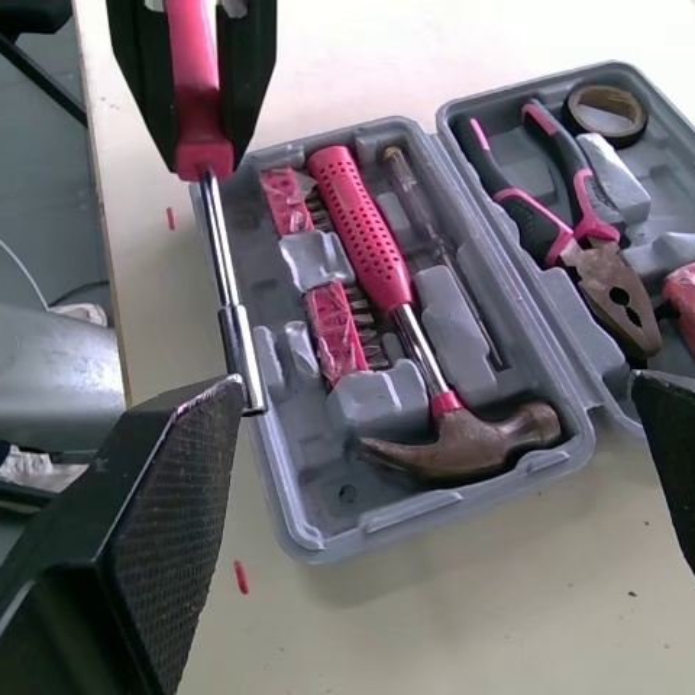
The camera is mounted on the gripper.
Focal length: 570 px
Input: Suppose a robot drags the dark tape roll a little to the left. Relative to the image, is that toward the centre or away from the centre?
Output: toward the centre
Input: On a centred gripper, which side is a bumper pad against the dark tape roll least needed, right or left?
Output: left
